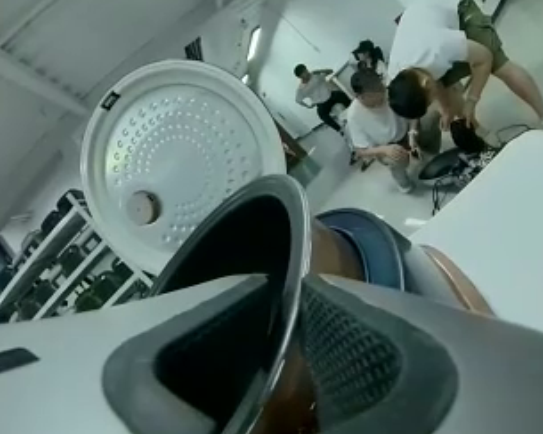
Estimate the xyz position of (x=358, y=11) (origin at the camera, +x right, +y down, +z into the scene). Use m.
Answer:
(1.082, -2.470, 2.549)

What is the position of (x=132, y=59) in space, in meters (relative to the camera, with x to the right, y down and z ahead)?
(-1.658, -1.724, 2.565)

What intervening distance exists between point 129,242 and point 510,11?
14.674 feet

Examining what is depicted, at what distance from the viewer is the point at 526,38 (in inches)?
61.00

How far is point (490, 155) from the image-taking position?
114.7 centimetres

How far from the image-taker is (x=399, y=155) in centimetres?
169.1

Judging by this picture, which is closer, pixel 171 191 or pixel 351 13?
pixel 171 191

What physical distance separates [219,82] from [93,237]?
285.4 centimetres

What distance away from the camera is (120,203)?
13.10 inches

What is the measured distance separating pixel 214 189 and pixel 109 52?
3.022m

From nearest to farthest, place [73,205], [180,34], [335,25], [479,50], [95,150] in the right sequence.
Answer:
[95,150]
[479,50]
[73,205]
[180,34]
[335,25]

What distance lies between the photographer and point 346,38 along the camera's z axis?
3095 mm

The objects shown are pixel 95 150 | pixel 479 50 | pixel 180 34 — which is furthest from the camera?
pixel 180 34

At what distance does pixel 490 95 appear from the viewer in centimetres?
164.8

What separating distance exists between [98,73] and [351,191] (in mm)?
3048

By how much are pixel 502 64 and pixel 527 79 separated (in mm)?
160

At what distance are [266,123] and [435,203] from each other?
1.592 metres

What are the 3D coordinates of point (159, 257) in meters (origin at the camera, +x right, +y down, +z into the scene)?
(-0.141, 0.055, 0.341)

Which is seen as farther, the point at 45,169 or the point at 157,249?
the point at 45,169

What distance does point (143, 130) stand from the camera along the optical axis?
0.998 feet

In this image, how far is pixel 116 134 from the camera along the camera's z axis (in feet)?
1.008

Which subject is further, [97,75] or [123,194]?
[97,75]

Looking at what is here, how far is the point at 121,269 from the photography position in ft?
8.414
